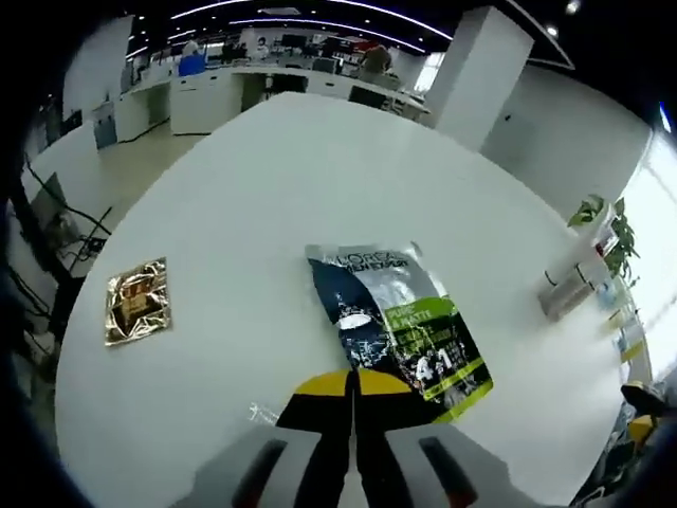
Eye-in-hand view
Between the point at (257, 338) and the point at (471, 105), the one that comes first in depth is the point at (257, 338).
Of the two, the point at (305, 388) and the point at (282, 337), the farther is the point at (282, 337).
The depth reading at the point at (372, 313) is 5.7 inches.
